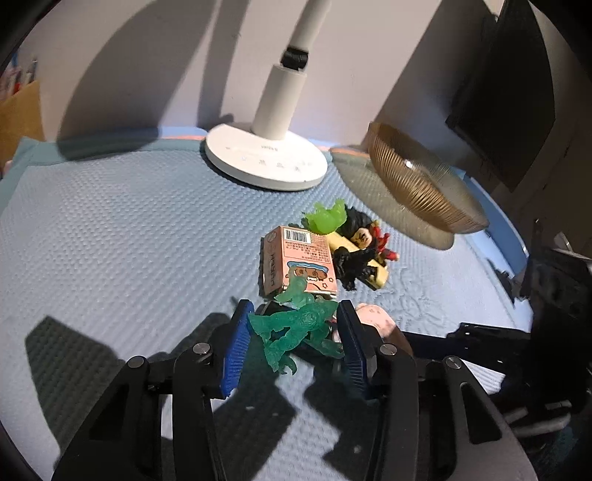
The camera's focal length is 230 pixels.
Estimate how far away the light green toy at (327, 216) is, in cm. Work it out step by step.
Physical size ≈ 3.3 cm
Opposite edges: (307, 221), (346, 213)
Size in pixels = √((346 - 307)² + (221 - 213)²) = 40 px
Depth = focal length × physical size / size in pixels = 230 × 3.3 / 40 = 19.0 cm
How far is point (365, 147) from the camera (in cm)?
43.9
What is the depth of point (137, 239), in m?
0.14
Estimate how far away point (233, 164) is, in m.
0.21
